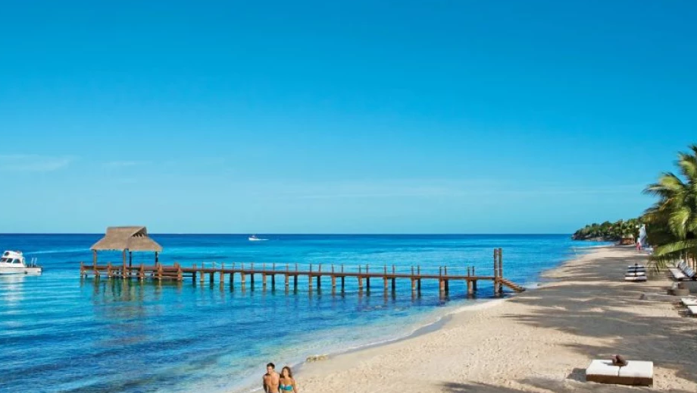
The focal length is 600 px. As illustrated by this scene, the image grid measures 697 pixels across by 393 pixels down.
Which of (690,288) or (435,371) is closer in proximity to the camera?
(435,371)

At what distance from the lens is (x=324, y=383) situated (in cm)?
1519

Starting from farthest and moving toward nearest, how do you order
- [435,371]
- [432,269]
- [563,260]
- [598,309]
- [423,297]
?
[563,260]
[432,269]
[423,297]
[598,309]
[435,371]

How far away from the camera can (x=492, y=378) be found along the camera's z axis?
1401 centimetres

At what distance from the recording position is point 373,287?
1925 inches

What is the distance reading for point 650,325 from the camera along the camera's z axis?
19901 mm

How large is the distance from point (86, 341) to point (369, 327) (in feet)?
38.7

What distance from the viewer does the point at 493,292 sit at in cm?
4158

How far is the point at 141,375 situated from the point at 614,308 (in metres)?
18.9

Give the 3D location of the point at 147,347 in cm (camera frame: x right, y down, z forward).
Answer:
(-757, 568, 2282)

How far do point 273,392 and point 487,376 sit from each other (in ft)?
18.8

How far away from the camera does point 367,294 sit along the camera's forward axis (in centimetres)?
4264

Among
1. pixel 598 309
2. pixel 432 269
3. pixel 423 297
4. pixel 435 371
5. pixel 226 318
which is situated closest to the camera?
pixel 435 371

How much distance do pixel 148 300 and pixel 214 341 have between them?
18554mm

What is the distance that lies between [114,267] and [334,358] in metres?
42.0

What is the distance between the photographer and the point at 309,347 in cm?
2198

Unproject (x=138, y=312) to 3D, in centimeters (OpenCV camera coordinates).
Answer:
(-1180, 651, 3407)

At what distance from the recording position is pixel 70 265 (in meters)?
79.3

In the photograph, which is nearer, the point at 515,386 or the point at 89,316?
the point at 515,386

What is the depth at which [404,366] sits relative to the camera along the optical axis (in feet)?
53.9

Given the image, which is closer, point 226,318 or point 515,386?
point 515,386

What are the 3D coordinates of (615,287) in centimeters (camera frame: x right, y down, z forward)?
(1588, 539, 3489)

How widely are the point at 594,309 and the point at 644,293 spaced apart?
5947 millimetres
